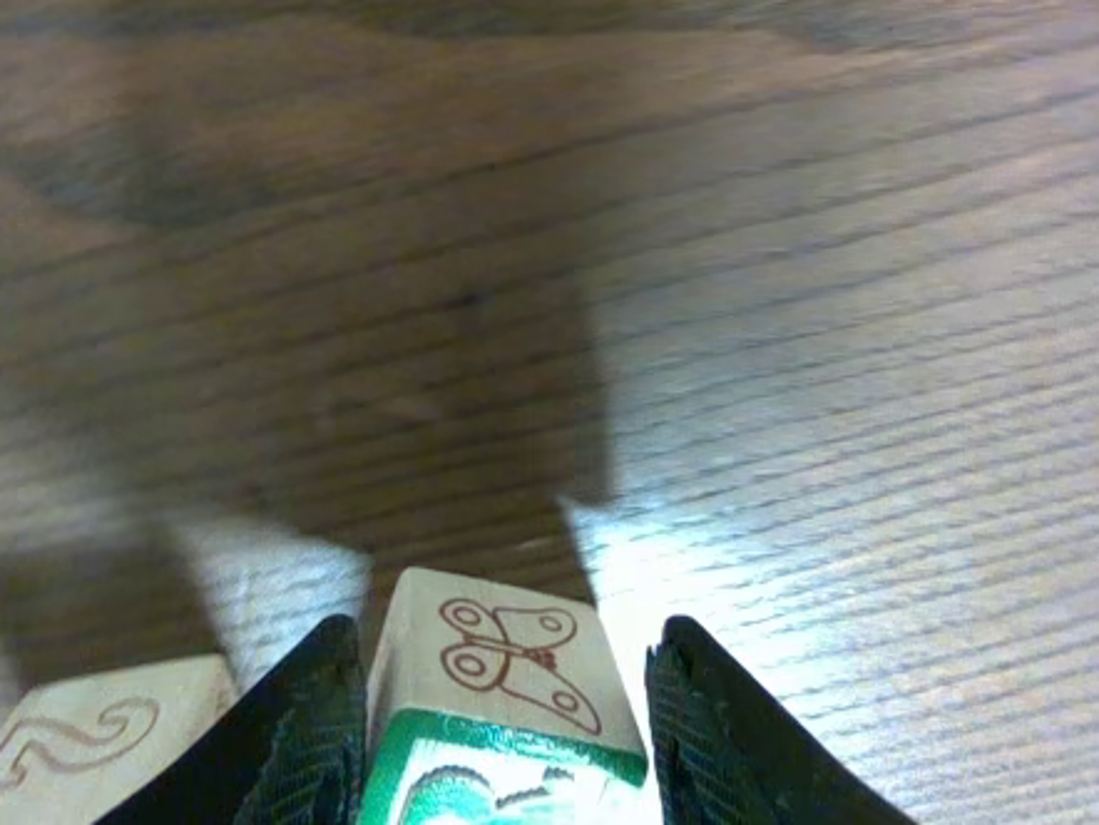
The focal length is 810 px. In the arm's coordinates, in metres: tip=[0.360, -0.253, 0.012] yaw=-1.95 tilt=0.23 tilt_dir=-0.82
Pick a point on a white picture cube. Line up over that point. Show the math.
White picture cube: pixel (503, 729)
Going straight down, the gripper lands at: (492, 664)
Offset right in the picture ≈ 0.000 m
Offset up in the picture ≈ 0.000 m
Picture right, in the arm's axes = (cos(yaw), sin(yaw)) = (cos(-1.95), sin(-1.95)) = (-0.370, -0.929)
Picture up, in the arm's axes = (-sin(yaw), cos(yaw)) = (0.929, -0.370)
Move = offset right × picture right + offset up × picture up = 0.000 × (-0.370, -0.929) + 0.000 × (0.929, -0.370) = (0.000, 0.000) m
Target = tip + move = (0.360, -0.253) + (0.000, 0.000) = (0.360, -0.253) m
Distance to move = √(0.000² + 0.000²) = 0.000 m
Lined up already (within 0.02 m)? 0.000 < 0.02, so yes
